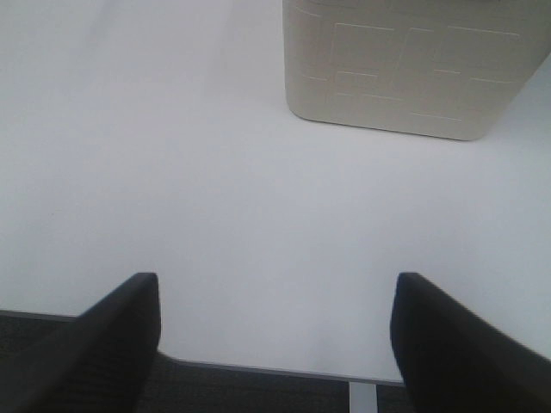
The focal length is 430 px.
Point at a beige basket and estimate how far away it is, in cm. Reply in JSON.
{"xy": [405, 70], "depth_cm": 34.6}
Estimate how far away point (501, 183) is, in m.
0.388
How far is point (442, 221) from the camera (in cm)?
36.4
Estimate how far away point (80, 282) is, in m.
0.329
